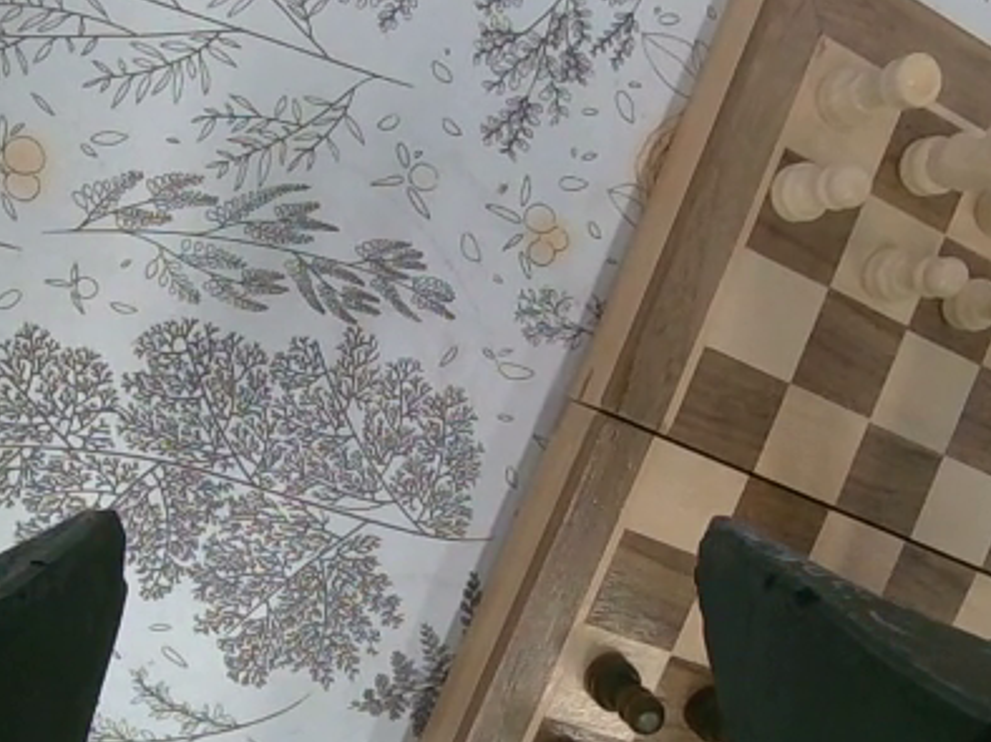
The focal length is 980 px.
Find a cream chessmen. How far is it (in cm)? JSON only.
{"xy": [906, 298], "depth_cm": 28.0}
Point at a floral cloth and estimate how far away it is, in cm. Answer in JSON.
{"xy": [152, 159], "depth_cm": 26.0}
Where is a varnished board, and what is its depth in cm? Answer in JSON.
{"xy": [594, 569], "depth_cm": 28.0}
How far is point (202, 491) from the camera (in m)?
0.28
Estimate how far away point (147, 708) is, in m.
0.28
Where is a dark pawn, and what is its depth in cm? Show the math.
Location: (617, 687)
Opposite edges: (593, 664), (657, 728)
Size in the image = √((657 − 593)² + (728 − 664)²) = 91 px
Actual size ≈ 2.6 cm
Distance from the camera = focal length × actual size / size in the image = 980 × 2.6 / 91 = 28.0 cm
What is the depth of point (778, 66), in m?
0.27
